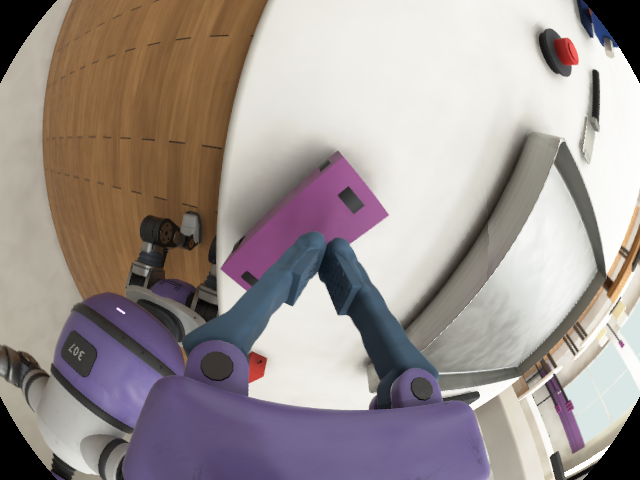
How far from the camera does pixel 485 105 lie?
0.15 meters

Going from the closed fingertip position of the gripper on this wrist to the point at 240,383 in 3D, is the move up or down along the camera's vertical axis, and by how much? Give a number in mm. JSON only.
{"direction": "down", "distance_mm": 29}

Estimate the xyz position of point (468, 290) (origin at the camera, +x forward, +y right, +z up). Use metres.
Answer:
(0.209, 0.177, -0.060)

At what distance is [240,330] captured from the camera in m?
0.06

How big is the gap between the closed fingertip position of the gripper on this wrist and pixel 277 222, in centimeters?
4.4

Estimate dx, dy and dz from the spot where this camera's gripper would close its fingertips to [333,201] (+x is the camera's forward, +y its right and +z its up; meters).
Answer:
(0.012, 0.008, 0.035)

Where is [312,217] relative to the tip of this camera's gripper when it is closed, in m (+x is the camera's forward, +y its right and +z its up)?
(0.018, -0.007, 0.024)

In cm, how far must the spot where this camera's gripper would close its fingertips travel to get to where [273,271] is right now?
4.9

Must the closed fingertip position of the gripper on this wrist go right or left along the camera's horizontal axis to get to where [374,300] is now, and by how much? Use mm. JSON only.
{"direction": "right", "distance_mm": 24}

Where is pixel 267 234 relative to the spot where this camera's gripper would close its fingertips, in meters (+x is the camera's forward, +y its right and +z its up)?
(0.025, -0.041, 0.012)

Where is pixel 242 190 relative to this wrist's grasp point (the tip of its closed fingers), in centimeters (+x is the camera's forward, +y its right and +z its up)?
(6.7, -7.9, 5.8)

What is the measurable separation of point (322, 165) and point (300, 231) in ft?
0.17

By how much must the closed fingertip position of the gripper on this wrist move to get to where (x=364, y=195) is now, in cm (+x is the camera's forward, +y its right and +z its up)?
(0.9, 3.0, 3.9)

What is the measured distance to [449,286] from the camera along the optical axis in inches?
9.59

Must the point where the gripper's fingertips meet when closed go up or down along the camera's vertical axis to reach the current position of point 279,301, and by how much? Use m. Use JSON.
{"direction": "down", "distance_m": 0.019}

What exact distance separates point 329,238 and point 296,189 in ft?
0.17

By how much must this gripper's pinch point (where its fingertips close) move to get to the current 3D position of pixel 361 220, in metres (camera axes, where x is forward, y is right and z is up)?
(0.018, 0.029, 0.022)

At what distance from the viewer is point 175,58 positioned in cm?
61.7

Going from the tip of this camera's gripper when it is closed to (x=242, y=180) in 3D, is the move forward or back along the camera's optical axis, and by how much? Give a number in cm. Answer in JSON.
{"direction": "forward", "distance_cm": 6.2}

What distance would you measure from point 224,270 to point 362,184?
0.450 ft
